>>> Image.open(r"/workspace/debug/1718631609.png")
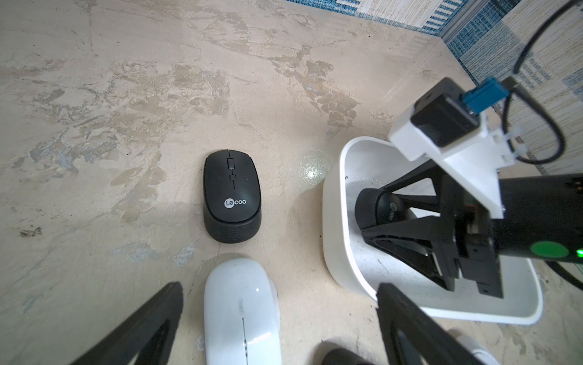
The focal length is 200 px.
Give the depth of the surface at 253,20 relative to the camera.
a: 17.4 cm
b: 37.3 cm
b
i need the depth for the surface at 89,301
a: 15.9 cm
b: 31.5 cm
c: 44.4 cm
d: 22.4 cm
a
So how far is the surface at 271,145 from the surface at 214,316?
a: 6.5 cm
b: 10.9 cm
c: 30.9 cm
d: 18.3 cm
d
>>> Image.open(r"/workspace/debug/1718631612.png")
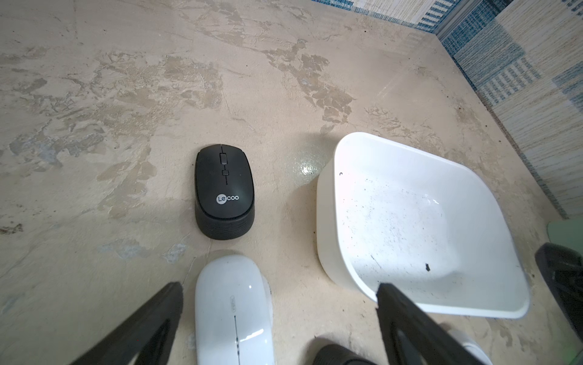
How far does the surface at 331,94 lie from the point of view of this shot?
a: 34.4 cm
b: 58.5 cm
a
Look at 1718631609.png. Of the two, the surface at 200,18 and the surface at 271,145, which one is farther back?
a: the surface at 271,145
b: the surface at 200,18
b
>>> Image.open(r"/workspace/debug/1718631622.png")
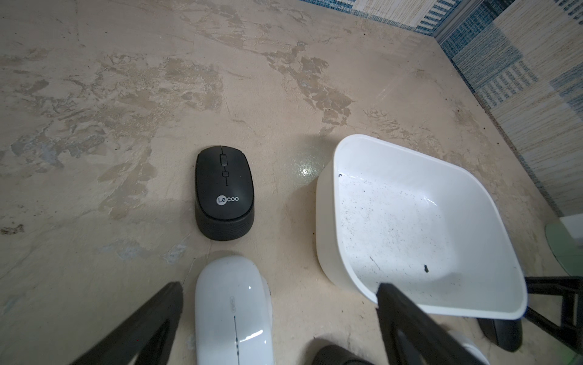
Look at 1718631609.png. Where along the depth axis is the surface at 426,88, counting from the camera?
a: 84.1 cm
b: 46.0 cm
b
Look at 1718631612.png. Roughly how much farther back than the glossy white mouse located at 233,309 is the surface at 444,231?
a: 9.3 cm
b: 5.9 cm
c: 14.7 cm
c
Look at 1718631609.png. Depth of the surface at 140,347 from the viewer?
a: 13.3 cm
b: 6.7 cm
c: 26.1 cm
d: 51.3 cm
b
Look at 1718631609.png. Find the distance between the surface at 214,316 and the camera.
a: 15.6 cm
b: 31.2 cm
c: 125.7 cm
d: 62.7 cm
a
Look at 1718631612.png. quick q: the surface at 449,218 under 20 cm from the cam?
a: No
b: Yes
a
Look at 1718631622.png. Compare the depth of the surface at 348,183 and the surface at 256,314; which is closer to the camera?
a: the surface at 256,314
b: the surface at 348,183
a
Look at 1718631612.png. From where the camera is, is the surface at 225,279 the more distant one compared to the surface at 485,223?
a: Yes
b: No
b
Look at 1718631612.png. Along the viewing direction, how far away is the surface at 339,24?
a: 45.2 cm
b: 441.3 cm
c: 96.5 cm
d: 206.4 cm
a
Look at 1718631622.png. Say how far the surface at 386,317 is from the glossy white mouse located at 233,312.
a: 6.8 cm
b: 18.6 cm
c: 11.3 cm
c
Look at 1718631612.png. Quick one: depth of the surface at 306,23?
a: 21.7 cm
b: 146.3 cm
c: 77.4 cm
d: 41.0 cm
d
